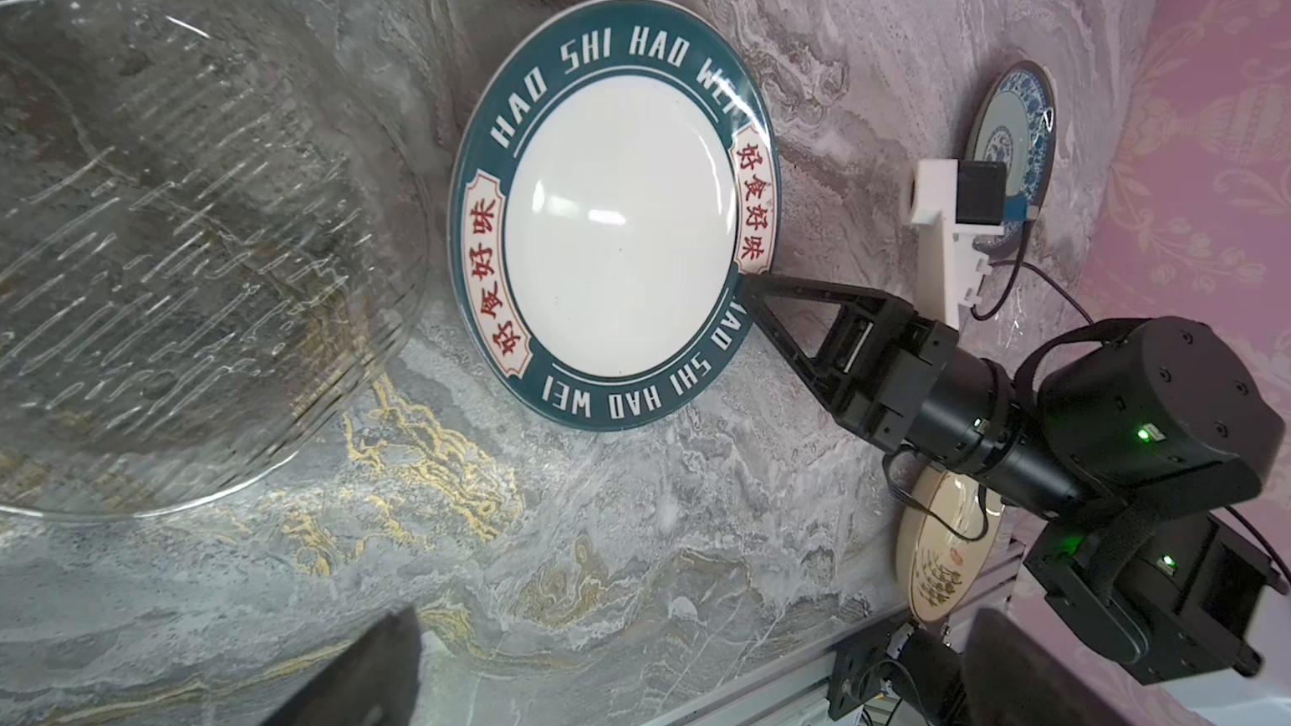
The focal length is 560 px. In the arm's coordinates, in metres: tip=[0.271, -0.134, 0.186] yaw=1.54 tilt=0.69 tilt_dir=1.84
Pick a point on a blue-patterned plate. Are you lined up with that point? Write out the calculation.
Blue-patterned plate: pixel (617, 180)
Spot straight below the gripper: (414, 354)
Error right in the picture ≈ 0.095 m
Error up in the picture ≈ 0.061 m
Picture right, in the arm's axes = (cos(yaw), sin(yaw)) = (cos(1.54), sin(1.54)) = (0.031, 1.000)
Picture up, in the arm's axes = (-sin(yaw), cos(yaw)) = (-1.000, 0.031)
Move = error right × picture right + error up × picture up = 0.095 × (0.031, 1.000) + 0.061 × (-1.000, 0.031) = (-0.058, 0.097) m
Target = tip + move = (0.271, -0.134) + (-0.058, 0.097) = (0.213, -0.037) m
Length of the move = √((-0.058)² + 0.097²) = 0.113 m
Lined up (within 0.02 m)? 0.113 ≥ 0.02, so no
